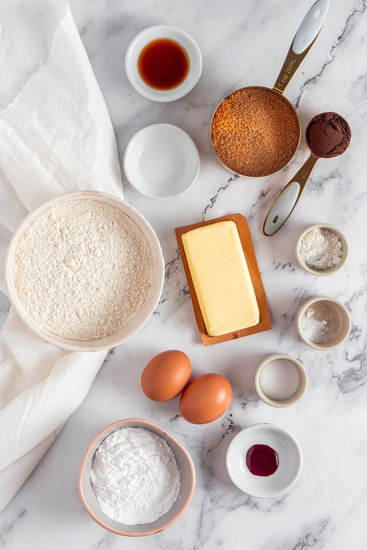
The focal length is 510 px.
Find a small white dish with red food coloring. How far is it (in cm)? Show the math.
Position in the image: (282, 456)
Edges: (225, 457), (301, 463)
Size in pixels = √((301 - 225)² + (463 - 457)²) = 76 px
Physical size ≈ 7.9 cm
Distance = focal length × physical size / size in pixels = 510 × 7.9 / 76 = 53.0 cm
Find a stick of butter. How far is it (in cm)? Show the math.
Position in the image: (220, 278)
Edges: (206, 225), (235, 330)
Size in pixels = √((235 - 206)² + (330 - 225)²) = 109 px
Physical size ≈ 10.9 cm
Distance = focal length × physical size / size in pixels = 510 × 10.9 / 109 = 51.0 cm
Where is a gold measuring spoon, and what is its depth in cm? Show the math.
Position in the image: (320, 146)
Edges: (265, 235), (339, 115)
Size in pixels = √((339 - 265)² + (235 - 115)²) = 141 px
Physical size ≈ 14.2 cm
Distance = focal length × physical size / size in pixels = 510 × 14.2 / 141 = 51.4 cm
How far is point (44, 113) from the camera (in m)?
0.499
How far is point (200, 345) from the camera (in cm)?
55.1
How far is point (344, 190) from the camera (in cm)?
55.6
